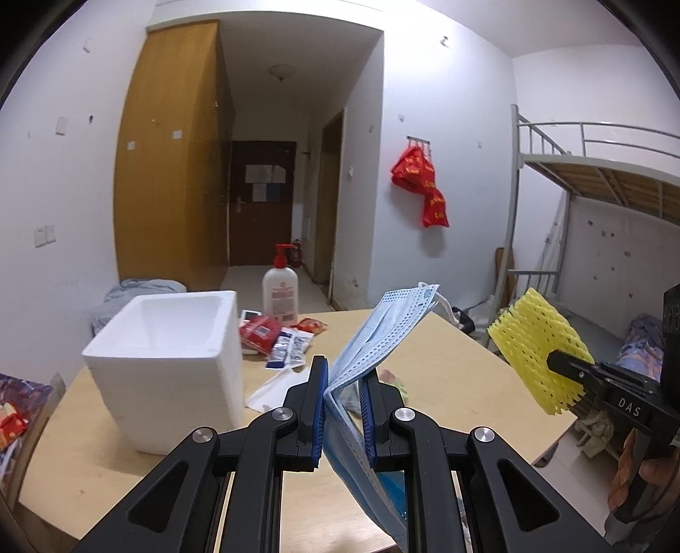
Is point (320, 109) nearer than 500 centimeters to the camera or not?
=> yes
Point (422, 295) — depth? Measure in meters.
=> 0.139 meters
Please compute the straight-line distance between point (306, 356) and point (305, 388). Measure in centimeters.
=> 43.1 centimeters
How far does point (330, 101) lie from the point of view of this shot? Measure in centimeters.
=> 251.6 centimeters
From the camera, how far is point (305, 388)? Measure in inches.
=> 3.8 inches
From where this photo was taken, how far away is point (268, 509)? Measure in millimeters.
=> 43 millimeters
